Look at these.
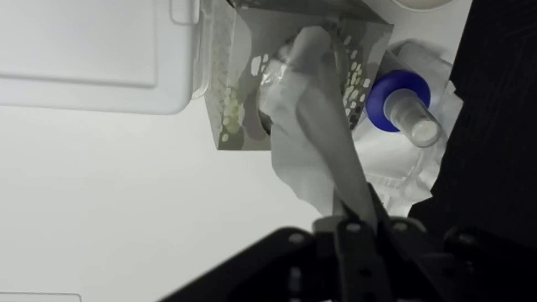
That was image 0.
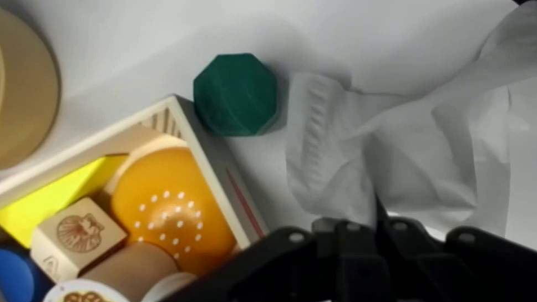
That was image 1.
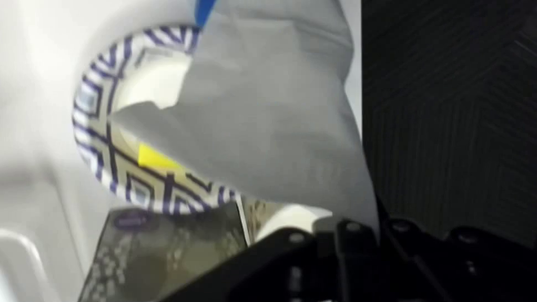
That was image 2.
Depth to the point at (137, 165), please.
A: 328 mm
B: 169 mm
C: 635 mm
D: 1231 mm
A: 328 mm
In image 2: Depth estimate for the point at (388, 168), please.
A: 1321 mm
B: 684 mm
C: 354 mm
A: 1321 mm
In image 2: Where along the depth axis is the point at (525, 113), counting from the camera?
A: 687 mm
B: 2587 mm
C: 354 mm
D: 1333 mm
D: 1333 mm
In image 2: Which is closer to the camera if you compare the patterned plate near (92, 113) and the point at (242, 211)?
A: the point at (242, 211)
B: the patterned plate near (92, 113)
B: the patterned plate near (92, 113)
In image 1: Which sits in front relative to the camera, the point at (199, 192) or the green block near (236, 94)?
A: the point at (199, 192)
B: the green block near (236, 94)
B: the green block near (236, 94)
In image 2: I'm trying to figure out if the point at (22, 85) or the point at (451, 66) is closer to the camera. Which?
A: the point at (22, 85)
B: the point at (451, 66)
A: the point at (22, 85)
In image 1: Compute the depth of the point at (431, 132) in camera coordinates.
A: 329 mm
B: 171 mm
B: 171 mm
